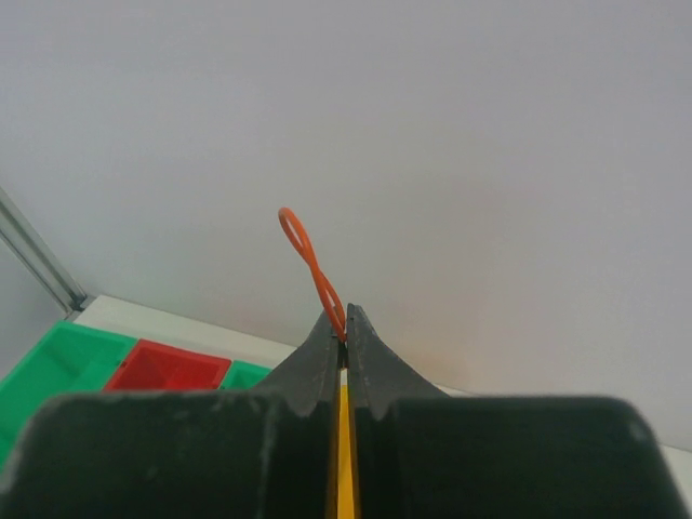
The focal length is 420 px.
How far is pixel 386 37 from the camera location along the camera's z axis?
259 mm

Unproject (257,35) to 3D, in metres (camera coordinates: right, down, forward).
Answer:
(-0.061, -0.157, 0.286)

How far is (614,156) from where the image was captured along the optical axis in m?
0.26

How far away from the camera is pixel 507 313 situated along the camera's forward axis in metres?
0.38

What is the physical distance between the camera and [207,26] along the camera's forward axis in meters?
0.29

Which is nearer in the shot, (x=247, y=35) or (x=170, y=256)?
(x=247, y=35)

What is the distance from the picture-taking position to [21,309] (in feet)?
2.02

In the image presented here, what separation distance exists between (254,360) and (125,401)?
528 mm

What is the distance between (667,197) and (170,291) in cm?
54.2

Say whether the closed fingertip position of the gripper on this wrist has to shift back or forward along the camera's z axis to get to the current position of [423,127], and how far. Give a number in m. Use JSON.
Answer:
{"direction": "forward", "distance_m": 0.141}

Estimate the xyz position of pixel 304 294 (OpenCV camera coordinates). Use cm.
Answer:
(-4.8, 3.2, 47.0)

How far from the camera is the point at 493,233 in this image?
1.083 feet

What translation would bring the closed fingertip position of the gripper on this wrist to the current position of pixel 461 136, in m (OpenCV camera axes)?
(0.079, -0.105, 0.136)

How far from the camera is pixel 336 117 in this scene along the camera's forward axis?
1.011 feet

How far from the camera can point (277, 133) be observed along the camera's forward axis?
0.34m

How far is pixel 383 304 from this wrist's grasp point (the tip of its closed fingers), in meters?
0.29

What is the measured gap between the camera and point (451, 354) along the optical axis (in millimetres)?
451

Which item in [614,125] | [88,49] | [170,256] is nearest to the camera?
[614,125]

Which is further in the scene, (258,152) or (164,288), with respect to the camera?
(164,288)

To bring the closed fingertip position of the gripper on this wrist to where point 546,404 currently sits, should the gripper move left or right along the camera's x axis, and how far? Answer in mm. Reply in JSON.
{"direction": "right", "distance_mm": 17}

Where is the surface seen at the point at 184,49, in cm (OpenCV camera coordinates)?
(-12.2, -16.1, 31.2)

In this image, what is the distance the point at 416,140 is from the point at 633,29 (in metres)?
0.13

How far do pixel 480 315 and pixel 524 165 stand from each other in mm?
160

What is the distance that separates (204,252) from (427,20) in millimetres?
340

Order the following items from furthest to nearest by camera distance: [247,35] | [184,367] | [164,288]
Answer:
[164,288]
[184,367]
[247,35]

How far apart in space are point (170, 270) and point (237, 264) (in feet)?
0.39

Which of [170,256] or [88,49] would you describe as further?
[170,256]
